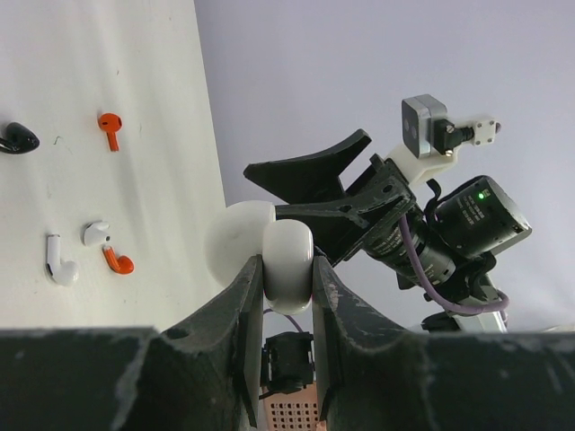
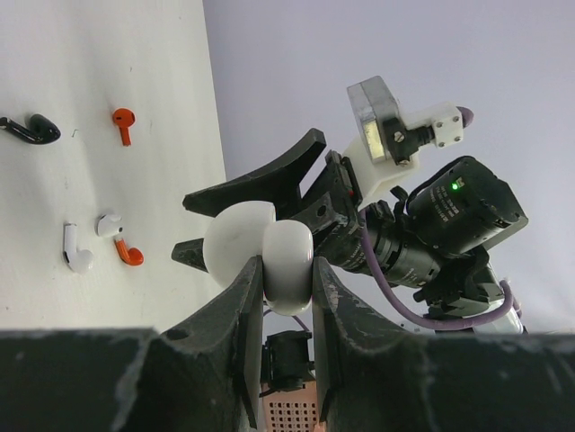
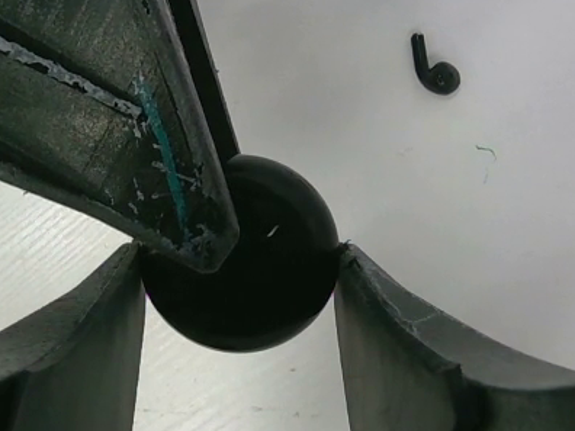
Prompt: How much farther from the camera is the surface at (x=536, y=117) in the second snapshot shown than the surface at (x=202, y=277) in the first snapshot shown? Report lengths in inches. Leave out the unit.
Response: 9.7

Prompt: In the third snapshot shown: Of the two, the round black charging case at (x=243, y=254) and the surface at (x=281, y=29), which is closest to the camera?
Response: round black charging case at (x=243, y=254)

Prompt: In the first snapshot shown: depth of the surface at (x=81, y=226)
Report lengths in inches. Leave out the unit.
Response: 9.5

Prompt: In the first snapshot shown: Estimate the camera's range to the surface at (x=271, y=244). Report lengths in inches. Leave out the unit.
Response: 5.3

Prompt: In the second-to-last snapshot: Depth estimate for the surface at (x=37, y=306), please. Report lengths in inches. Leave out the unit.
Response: 7.3

